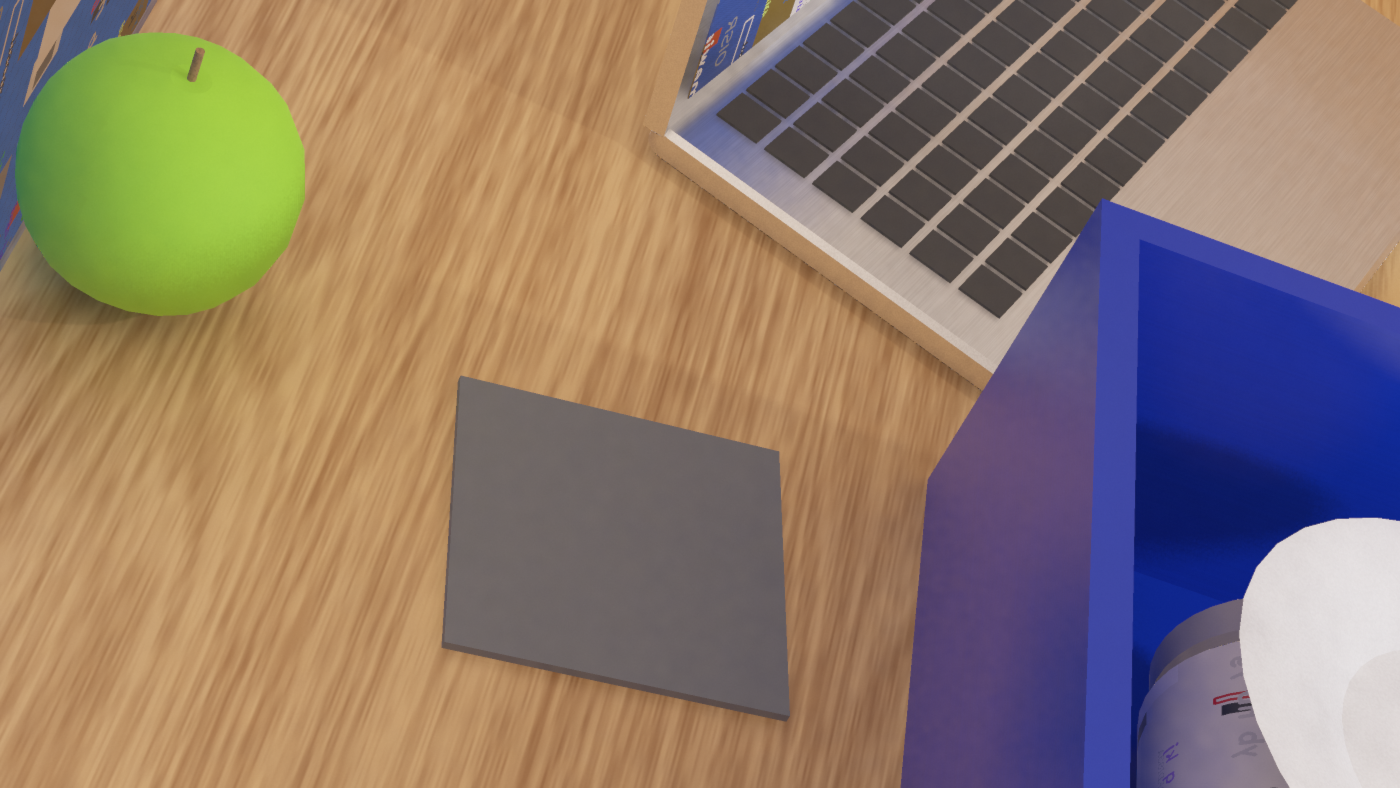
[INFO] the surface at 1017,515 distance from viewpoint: 79 centimeters
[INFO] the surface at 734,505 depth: 85 centimeters
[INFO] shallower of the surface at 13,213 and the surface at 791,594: the surface at 791,594
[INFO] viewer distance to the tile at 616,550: 82 centimeters
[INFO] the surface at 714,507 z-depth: 85 centimeters
